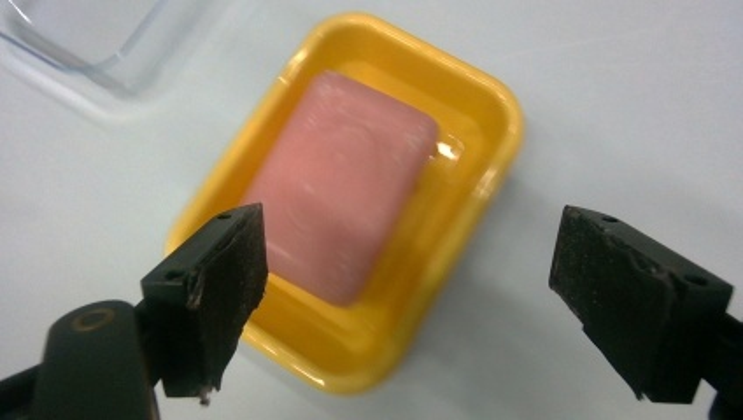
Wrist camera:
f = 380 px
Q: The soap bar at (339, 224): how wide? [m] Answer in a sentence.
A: The estimated width of the soap bar at (339, 224) is 0.053 m.
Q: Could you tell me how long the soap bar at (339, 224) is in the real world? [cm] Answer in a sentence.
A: Based on the photo, the length of the soap bar at (339, 224) is estimated at 7.6 cm.
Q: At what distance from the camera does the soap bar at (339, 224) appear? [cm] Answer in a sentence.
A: The soap bar at (339, 224) is at a depth of 13.1 cm.
